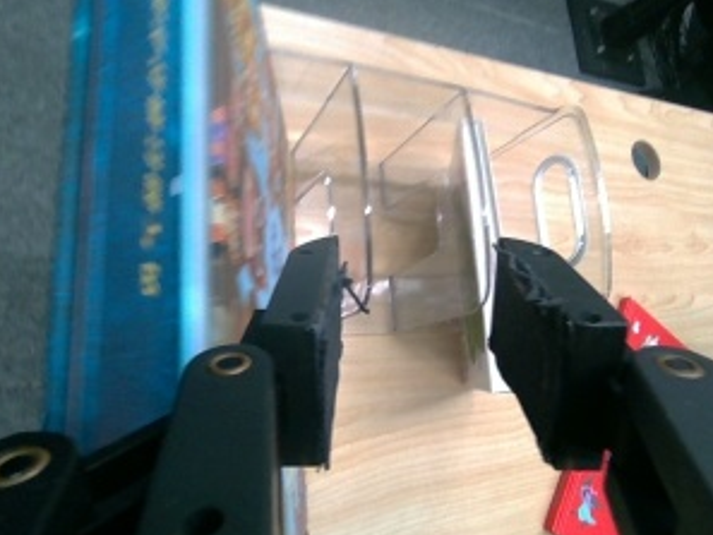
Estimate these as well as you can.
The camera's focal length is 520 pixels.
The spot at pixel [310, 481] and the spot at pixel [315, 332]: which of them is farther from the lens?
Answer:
spot at pixel [310, 481]
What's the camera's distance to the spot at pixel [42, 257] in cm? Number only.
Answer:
89.4
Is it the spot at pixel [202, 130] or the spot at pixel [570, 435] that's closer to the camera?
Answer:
spot at pixel [570, 435]
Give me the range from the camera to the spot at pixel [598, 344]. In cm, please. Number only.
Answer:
7.4
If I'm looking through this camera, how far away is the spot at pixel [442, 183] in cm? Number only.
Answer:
46.9
